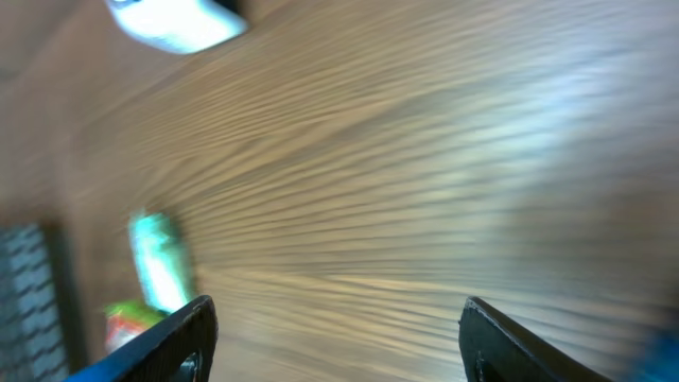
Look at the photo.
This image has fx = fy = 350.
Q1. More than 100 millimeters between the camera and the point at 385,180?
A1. yes

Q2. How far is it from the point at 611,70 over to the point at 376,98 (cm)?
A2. ~12.3 centimeters

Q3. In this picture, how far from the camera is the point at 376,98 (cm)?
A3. ~22.8 centimeters

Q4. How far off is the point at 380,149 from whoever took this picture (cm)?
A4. ~23.1 centimeters

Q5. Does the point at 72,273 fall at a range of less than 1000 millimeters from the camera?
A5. yes

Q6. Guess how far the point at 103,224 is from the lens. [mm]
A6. ~521 millimeters

